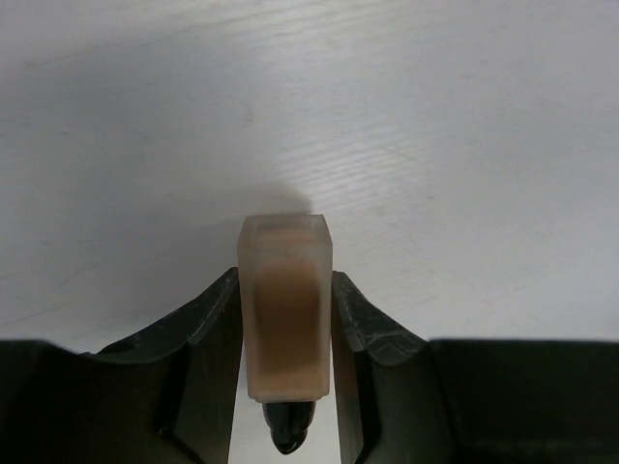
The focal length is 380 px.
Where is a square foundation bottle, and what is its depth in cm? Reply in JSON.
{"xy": [284, 250], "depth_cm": 12.3}
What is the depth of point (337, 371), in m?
0.113
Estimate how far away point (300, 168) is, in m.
0.153
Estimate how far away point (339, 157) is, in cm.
15.6
